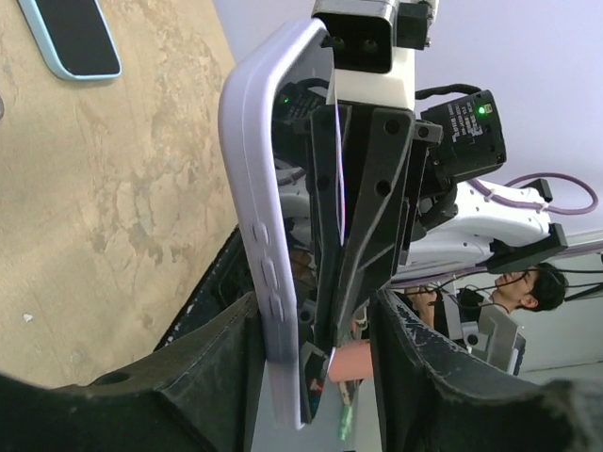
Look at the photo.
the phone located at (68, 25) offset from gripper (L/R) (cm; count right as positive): -20.7
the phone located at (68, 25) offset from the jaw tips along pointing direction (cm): 24.9
